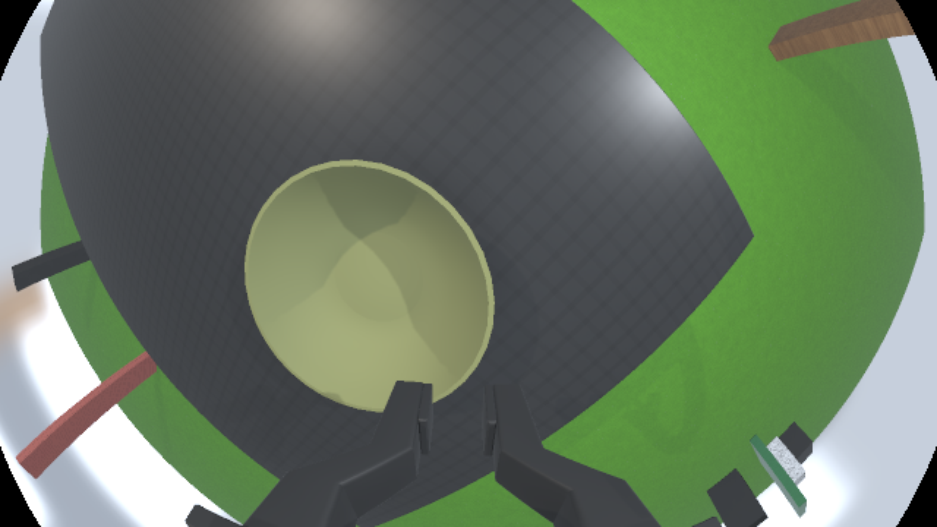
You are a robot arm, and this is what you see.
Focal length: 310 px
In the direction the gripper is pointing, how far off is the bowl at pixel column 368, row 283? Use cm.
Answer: About 12.3cm.
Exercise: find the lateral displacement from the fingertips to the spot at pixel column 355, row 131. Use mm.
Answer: Left: 70mm.
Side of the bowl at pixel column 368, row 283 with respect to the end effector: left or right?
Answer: Left.
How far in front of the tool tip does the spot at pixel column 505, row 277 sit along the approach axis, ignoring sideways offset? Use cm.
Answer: About 12.2cm.
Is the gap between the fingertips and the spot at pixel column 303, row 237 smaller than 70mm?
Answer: No.
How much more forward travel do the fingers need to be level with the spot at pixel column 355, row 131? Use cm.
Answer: About 12.7cm.
